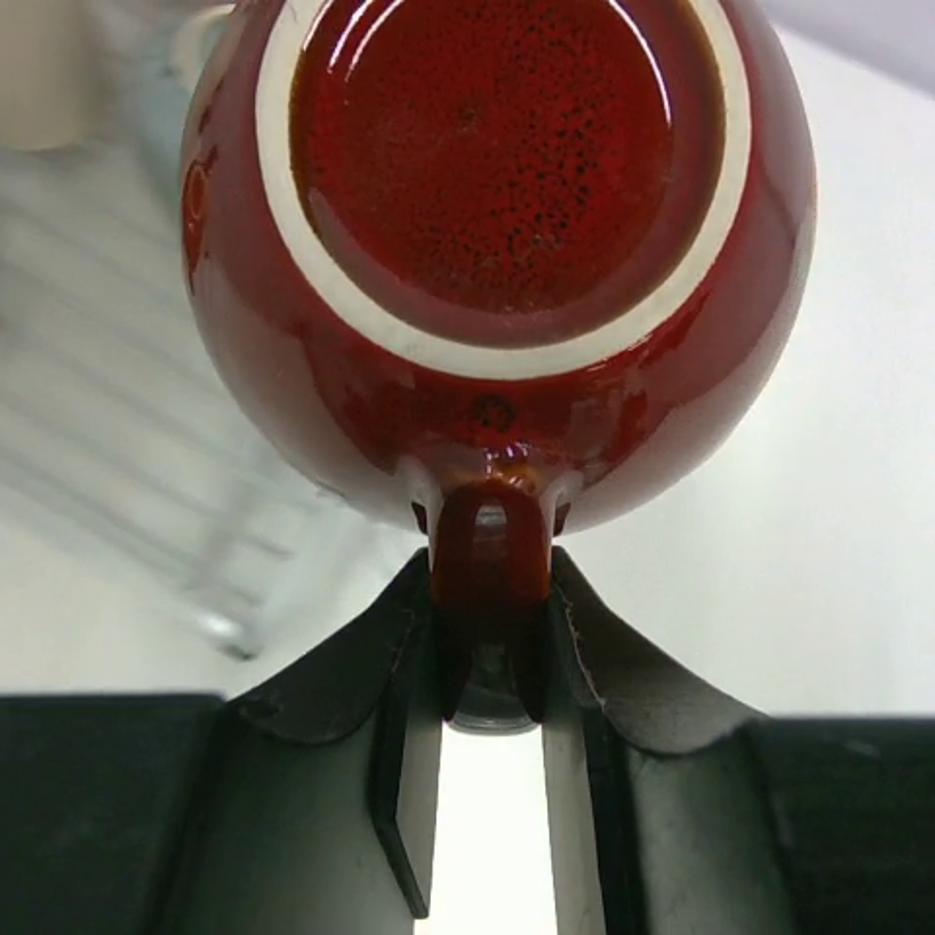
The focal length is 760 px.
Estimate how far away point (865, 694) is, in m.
0.450
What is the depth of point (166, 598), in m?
0.360
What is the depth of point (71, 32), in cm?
28.8
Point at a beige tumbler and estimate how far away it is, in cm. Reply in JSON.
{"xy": [12, 63], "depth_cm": 29.3}
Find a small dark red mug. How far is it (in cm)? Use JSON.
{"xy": [497, 234], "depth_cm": 10.7}
